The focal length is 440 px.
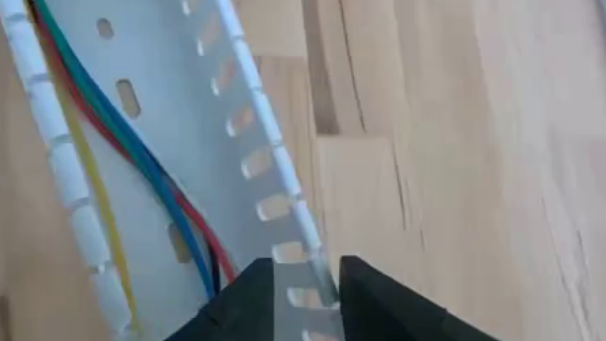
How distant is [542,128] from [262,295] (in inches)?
7.49

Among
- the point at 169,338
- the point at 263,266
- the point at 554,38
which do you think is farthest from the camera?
the point at 554,38

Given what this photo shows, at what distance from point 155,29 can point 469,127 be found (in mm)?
137

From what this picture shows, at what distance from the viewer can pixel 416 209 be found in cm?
18.1

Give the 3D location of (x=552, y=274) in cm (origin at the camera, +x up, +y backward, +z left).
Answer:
(-4.7, -20.3, -11.1)

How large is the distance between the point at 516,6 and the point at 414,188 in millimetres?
118

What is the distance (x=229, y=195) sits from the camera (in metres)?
0.143

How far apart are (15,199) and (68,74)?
42mm

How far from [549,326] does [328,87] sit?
141 millimetres

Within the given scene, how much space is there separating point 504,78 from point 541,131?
3.1cm

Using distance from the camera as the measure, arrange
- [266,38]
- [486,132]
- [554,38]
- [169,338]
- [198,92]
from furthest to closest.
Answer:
[554,38], [486,132], [266,38], [198,92], [169,338]

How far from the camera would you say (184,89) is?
5.71 inches

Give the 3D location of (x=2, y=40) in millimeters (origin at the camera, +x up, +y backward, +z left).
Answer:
(41, -131, 94)

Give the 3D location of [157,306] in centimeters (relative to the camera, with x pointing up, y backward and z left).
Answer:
(-4.2, -13.1, 4.5)

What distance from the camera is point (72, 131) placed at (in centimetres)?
13.2

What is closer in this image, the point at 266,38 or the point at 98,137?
the point at 98,137

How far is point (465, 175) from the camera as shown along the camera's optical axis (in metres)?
0.195

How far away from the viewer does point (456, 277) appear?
0.182 meters

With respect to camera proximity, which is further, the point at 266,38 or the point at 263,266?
the point at 266,38

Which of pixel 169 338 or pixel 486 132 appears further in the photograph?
pixel 486 132

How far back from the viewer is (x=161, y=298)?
132mm

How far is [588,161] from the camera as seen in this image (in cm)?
22.9

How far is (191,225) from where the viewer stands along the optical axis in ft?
0.453
